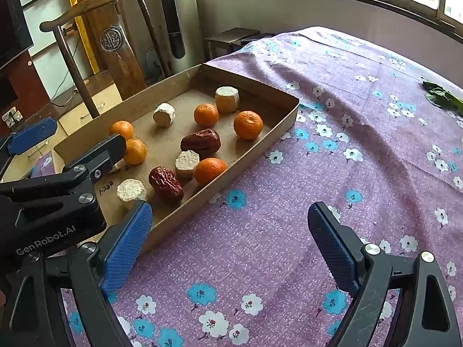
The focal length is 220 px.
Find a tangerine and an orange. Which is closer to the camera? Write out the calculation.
Tangerine: at (205, 115), depth ~ 29.1 cm
Orange: at (249, 124), depth ~ 26.3 cm
Compare the depths: 26.3 < 29.1
Closer: orange
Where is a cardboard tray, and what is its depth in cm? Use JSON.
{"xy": [192, 87], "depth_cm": 38.6}
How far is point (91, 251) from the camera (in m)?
0.06
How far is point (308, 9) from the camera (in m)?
1.16
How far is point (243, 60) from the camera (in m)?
0.45
